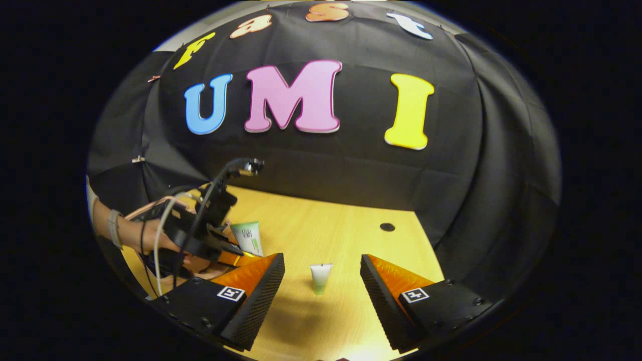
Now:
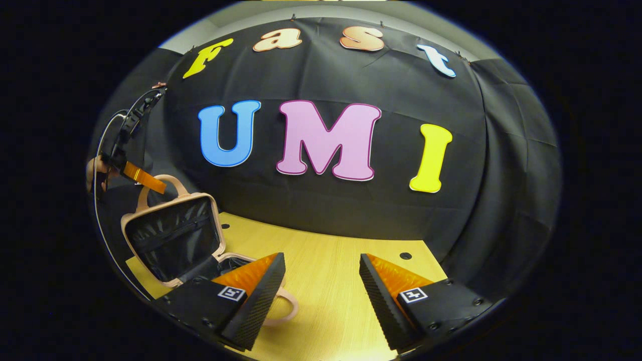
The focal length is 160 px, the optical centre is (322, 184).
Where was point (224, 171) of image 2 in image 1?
[204, 139]
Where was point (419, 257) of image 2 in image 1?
[404, 231]
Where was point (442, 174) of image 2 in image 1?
[427, 129]
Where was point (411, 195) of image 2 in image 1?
[389, 151]
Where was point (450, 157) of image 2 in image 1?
[435, 111]
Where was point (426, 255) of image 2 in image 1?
[414, 227]
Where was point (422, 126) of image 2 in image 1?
[393, 76]
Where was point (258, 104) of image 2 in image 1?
[230, 76]
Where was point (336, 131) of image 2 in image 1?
[296, 86]
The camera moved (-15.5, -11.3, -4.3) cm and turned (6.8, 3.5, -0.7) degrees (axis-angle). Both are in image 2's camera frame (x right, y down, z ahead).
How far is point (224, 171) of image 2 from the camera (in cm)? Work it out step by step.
Same point in image 1: (204, 139)
Lens distortion: too large to triangulate
Depth by eye: about 62.3 cm
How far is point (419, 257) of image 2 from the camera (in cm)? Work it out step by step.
Same point in image 1: (404, 231)
Lens distortion: too large to triangulate
Depth by eye: about 51.5 cm
